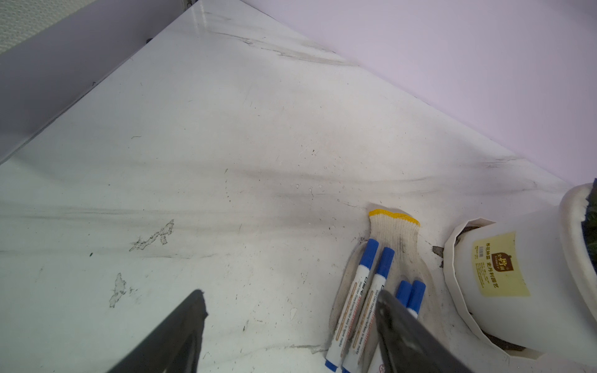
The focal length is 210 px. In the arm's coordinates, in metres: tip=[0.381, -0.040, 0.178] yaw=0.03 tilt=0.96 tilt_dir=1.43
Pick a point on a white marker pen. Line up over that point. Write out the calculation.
White marker pen: pixel (336, 350)
Spot straight below the gripper: (256, 301)
Error right in the picture: about 0.083 m
Error up in the picture: about -0.043 m
Picture right, in the arm's axes = (cos(yaw), sin(yaw)) = (cos(0.03), sin(0.03)) = (1.000, 0.030)
Picture up, in the arm's axes = (-sin(yaw), cos(yaw)) = (-0.030, 1.000)
Move = error right * picture right + error up * picture up = 0.083 * (1.000, 0.030) + (-0.043) * (-0.030, 1.000) = (0.084, -0.041) m
Target = tip + move = (0.381, -0.040) + (0.084, -0.041) = (0.465, -0.081) m
Length of the move = sqrt(0.084^2 + (-0.041)^2) = 0.093 m
Lined up already (within 0.02 m)? 0.093 >= 0.02, so no
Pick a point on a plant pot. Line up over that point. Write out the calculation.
Plant pot: pixel (523, 280)
Spot straight below the gripper: (256, 301)
Error right in the picture: about 0.250 m
Error up in the picture: about 0.016 m
Picture right, in the arm's axes = (cos(yaw), sin(yaw)) = (cos(0.03), sin(0.03)) = (1.000, 0.030)
Picture up, in the arm's axes = (-sin(yaw), cos(yaw)) = (-0.030, 1.000)
Move = error right * picture right + error up * picture up = 0.250 * (1.000, 0.030) + 0.016 * (-0.030, 1.000) = (0.250, 0.024) m
Target = tip + move = (0.381, -0.040) + (0.250, 0.024) = (0.631, -0.016) m
Length of the move = sqrt(0.250^2 + 0.024^2) = 0.251 m
Lined up already (within 0.02 m)? 0.251 >= 0.02, so no
